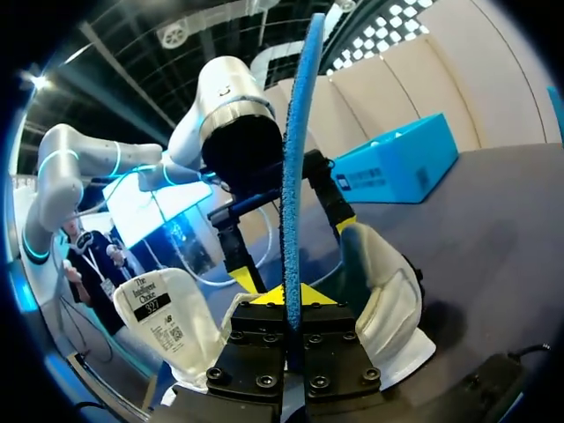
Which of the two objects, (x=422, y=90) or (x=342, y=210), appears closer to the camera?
(x=342, y=210)

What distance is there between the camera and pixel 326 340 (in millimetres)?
65

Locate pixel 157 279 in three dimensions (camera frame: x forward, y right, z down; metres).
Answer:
(0.106, -0.103, 0.047)

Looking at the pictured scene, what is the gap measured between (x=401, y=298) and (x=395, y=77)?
256.1 cm

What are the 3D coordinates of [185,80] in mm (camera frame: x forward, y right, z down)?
(3368, -2967, -3715)

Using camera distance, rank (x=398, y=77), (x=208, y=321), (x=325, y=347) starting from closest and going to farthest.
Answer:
1. (x=325, y=347)
2. (x=208, y=321)
3. (x=398, y=77)

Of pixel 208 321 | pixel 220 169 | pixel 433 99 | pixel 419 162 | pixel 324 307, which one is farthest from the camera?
pixel 433 99

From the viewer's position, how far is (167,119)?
4.186m

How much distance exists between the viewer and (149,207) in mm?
1311

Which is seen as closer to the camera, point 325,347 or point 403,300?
point 325,347

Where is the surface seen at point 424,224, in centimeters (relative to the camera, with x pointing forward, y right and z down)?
(25.3, 21.5, 1.2)

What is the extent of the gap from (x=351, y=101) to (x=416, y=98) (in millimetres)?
862

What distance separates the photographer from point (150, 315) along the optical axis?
0.086 meters

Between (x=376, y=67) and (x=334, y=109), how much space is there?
88.2 centimetres

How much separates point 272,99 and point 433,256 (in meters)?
1.964

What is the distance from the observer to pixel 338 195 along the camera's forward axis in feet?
0.548

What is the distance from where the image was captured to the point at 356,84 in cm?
175.7

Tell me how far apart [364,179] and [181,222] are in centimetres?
196.3

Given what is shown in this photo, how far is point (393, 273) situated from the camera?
0.095 metres

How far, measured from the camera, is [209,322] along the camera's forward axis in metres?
0.113

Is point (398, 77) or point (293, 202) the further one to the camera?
point (398, 77)

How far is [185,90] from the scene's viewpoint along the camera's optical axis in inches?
146.02

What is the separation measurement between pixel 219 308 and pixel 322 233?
1.047ft
